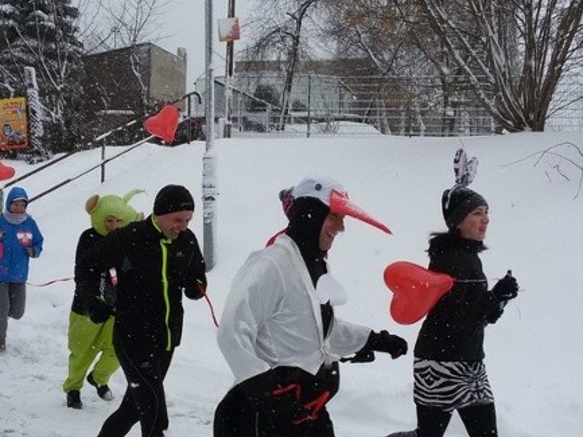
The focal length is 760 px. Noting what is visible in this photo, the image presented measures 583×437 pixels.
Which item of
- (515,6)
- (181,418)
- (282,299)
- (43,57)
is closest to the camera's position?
(282,299)

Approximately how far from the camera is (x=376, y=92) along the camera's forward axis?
670 inches

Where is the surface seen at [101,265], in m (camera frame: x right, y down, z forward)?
(-0.97, 0.24, 3.82)

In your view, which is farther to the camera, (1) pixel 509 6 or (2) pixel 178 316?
(1) pixel 509 6

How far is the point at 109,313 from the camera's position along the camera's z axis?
383 centimetres

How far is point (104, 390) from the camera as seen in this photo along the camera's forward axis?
6.11 metres

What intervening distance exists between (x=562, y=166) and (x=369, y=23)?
15.7 ft

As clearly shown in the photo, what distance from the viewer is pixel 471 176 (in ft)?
14.5

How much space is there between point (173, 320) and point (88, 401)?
258cm

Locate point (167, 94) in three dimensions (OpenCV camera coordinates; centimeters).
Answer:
(-500, -498, 3051)

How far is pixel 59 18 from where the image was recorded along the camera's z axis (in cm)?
2442

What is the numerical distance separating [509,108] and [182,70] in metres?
22.4

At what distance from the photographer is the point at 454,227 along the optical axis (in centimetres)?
385

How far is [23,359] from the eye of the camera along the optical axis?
23.3 ft

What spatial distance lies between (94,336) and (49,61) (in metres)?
20.0

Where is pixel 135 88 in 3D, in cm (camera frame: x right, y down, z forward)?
(-515, -430, 2493)

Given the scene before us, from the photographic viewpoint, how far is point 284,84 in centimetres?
2689

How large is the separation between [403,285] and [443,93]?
11180 millimetres

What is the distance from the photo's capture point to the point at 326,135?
16.3 meters

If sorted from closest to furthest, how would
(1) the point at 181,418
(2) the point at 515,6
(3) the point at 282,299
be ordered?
(3) the point at 282,299
(1) the point at 181,418
(2) the point at 515,6

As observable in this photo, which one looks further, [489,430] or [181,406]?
[181,406]

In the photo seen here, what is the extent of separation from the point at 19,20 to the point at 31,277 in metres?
16.6

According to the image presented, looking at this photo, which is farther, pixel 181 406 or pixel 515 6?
pixel 515 6
